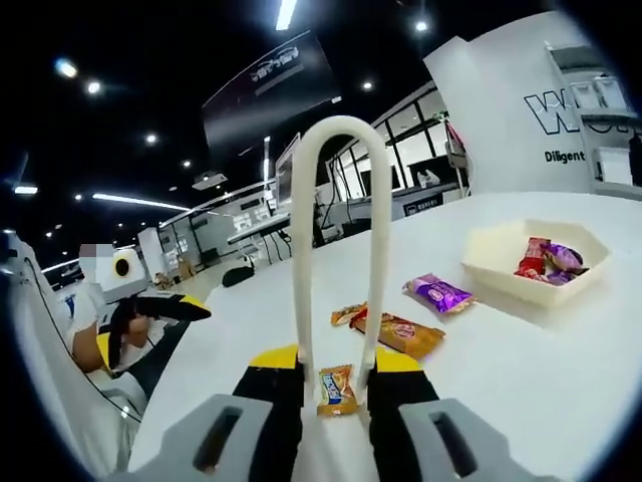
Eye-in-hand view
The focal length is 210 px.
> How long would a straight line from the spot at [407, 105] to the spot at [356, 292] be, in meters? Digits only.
4.05
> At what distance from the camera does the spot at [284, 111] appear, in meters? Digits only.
0.57
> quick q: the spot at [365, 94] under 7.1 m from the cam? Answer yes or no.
Yes.
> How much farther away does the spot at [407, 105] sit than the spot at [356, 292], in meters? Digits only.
2.70
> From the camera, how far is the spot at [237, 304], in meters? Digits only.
0.36
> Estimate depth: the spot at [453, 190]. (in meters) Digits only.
2.04
